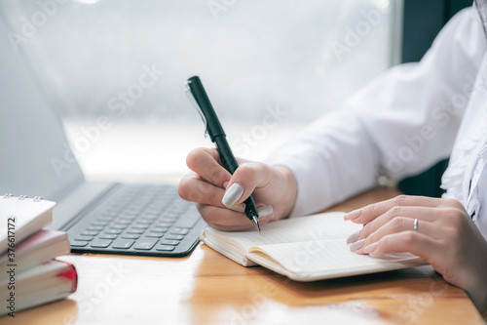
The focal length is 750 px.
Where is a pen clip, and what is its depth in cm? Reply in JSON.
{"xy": [196, 106], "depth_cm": 64.4}
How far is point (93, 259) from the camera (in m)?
0.60
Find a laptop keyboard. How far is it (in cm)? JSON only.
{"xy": [139, 223], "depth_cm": 65.9}
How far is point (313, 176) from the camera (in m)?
0.73
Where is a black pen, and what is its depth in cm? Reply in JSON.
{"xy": [217, 137], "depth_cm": 64.1}
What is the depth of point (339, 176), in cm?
76.7
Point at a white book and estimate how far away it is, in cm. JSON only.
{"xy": [304, 249], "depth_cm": 56.7}
